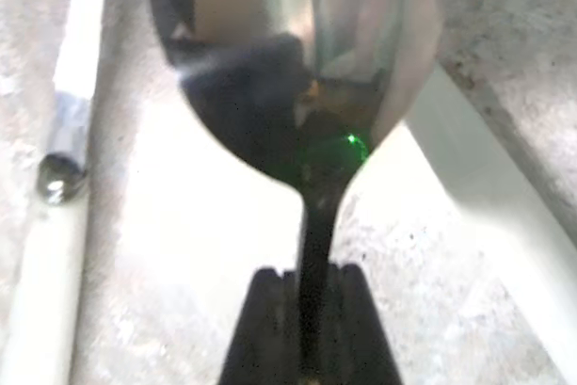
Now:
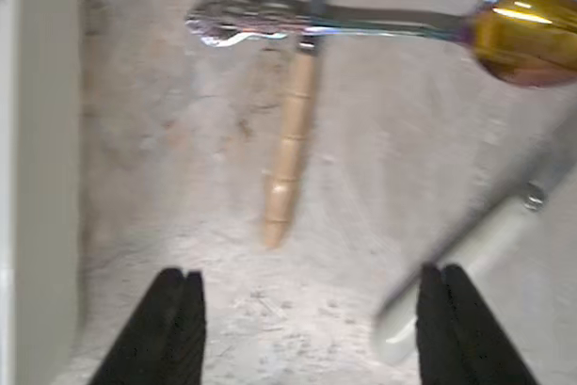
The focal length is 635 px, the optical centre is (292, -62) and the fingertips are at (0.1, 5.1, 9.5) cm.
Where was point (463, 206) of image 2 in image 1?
[24, 208]
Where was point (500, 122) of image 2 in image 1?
[5, 51]
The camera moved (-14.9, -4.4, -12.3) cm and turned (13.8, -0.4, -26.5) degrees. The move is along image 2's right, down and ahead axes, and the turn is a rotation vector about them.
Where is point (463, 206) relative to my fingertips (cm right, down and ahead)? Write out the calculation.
Same point in image 1: (24, 208)
Lens distortion: small
Corrected for the turn = (24, 208) rotated by (-13.8, 0.4, 26.5) degrees = (-141, 230)
Parallax in x = -141 - 463 = -604 px
Pixels from centre = -141 - 292 = -433 px
Depth = (focal length * move right - pixels from centre * move ahead) / parallax = (635 * (-14.9) - (-433) * (-12.3)) / (-604) = (-9461.5 - 5325.9) / (-604) = -14787.4 / (-604) = 24.5 cm
Right of the camera: about 6.6 cm
Down from the camera: about 9.7 cm
Offset = (right, down, depth) - fingertips = (6.6, 9.7, 24.5) - (0.1, 5.1, 9.5) = (6.5, 4.6, 15.0) cm
Between the fingers? no
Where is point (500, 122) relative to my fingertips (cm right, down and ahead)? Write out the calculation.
Same point in image 1: (5, 51)
Lens distortion: small
Corrected for the turn = (5, 51) rotated by (-13.8, 0.4, 26.5) degrees = (-60, 62)
Parallax in x = -60 - 500 = -560 px
Pixels from centre = -60 - 292 = -352 px
Depth = (focal length * move right - pixels from centre * move ahead) / parallax = (635 * (-14.9) - (-352) * (-12.3)) / (-560) = (-9461.5 - 4329.6) / (-560) = -13791.1 / (-560) = 24.6 cm
Right of the camera: about 8.1 cm
Down from the camera: about 6.6 cm
Offset = (right, down, depth) - fingertips = (8.1, 6.6, 24.6) - (0.1, 5.1, 9.5) = (8.0, 1.5, 15.1) cm
Between the fingers? no
